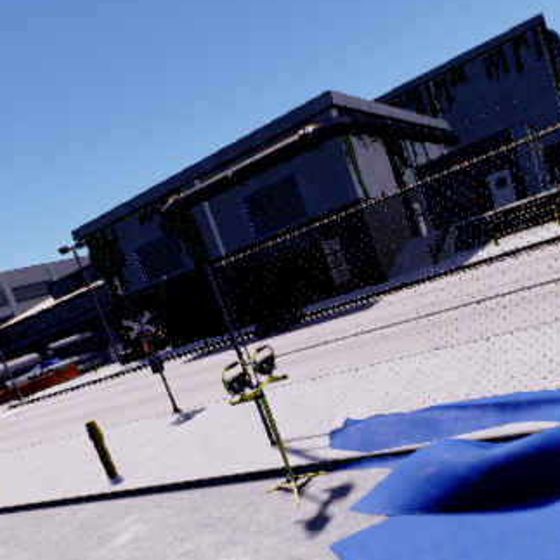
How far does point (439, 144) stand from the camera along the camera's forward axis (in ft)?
183

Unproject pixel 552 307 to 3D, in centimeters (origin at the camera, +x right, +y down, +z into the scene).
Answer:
(621, 68, 1276)

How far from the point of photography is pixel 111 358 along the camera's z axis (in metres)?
57.2

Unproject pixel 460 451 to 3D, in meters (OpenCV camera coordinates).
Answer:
(1.74, 1.66, 5.15)

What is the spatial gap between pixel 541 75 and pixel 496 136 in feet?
55.0

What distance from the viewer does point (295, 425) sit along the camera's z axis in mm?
9491

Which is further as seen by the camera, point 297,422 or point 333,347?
point 333,347

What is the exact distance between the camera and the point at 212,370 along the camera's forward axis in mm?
23278

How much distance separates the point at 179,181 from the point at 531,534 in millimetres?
34855

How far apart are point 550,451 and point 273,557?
114 inches

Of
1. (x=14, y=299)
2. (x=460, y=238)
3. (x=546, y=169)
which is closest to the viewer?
(x=460, y=238)

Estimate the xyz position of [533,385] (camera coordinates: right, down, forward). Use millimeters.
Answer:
(3439, 1449, 7407)

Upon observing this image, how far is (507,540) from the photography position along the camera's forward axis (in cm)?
427

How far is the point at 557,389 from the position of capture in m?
6.51

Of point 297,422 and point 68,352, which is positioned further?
point 68,352

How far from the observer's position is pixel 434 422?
686 cm

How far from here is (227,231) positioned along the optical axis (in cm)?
3739

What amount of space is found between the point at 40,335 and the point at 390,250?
4259cm

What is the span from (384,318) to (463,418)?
1386 cm

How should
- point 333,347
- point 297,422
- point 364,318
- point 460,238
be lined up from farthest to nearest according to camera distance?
1. point 460,238
2. point 364,318
3. point 333,347
4. point 297,422

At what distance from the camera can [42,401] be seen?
40567 mm

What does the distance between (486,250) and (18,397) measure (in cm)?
4352

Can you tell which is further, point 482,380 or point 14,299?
point 14,299
